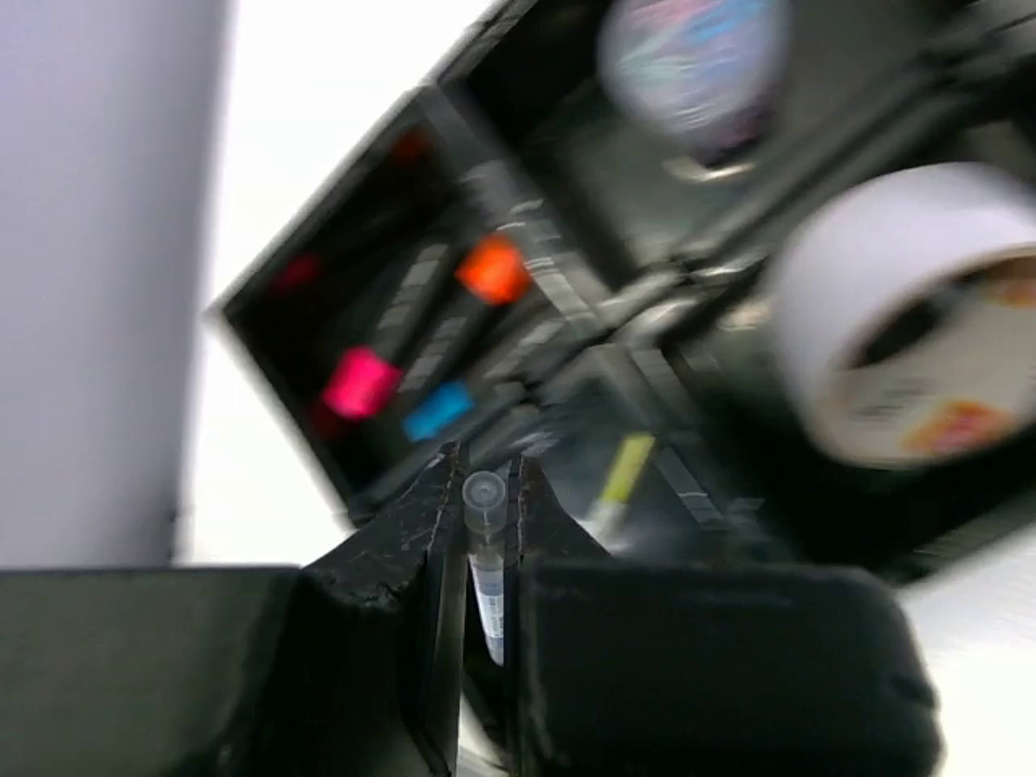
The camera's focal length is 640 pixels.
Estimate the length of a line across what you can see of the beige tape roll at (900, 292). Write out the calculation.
Real size: about 9.2 cm
Opposite edges: (899, 172), (899, 467)
Size in the image = 467 - 172 = 295 px
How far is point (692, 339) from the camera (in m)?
0.23
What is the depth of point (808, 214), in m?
0.19
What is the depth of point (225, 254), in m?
0.39
